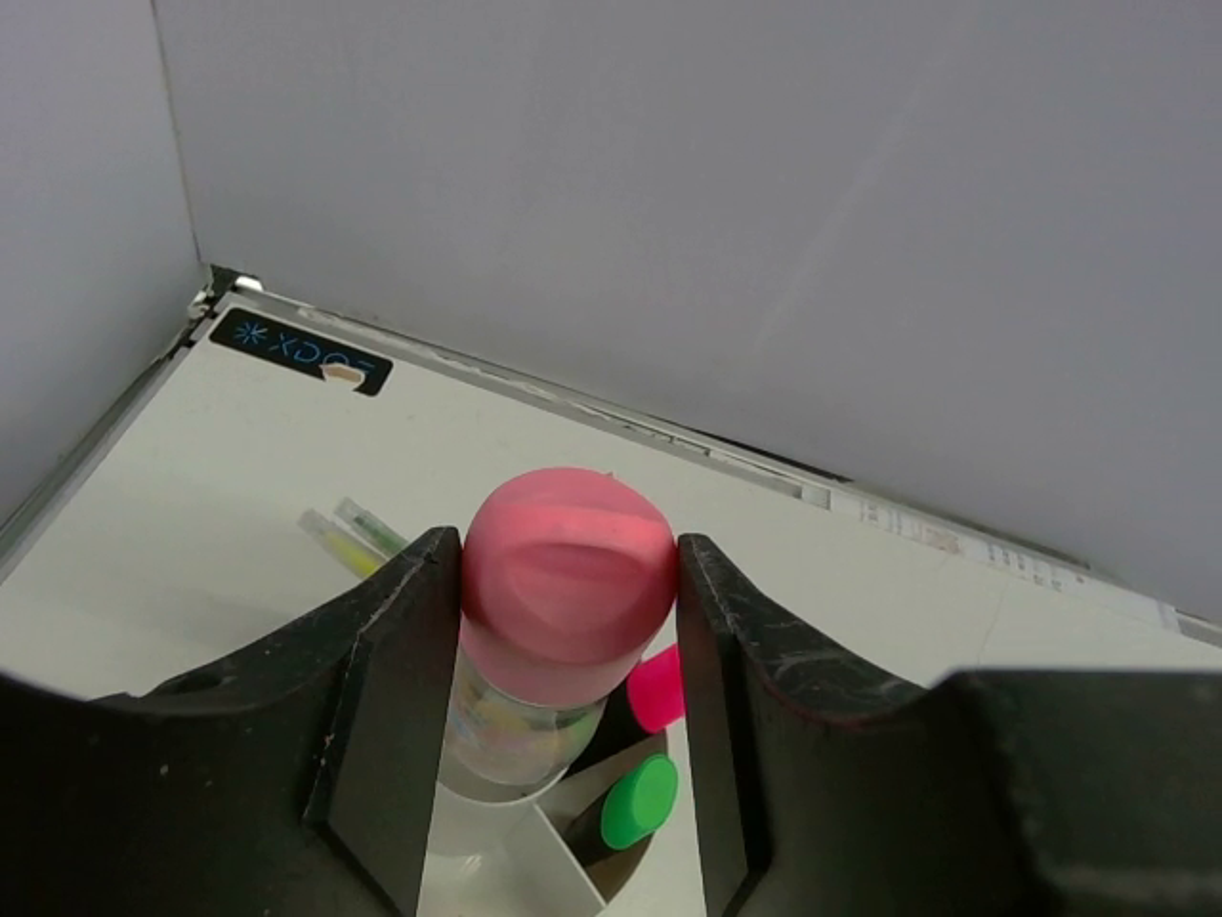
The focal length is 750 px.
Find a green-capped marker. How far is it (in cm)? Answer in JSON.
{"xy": [638, 803], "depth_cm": 24.6}
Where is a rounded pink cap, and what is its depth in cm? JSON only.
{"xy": [569, 562], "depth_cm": 13.1}
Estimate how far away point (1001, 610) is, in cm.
51.8
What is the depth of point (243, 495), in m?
0.412
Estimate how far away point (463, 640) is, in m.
0.149
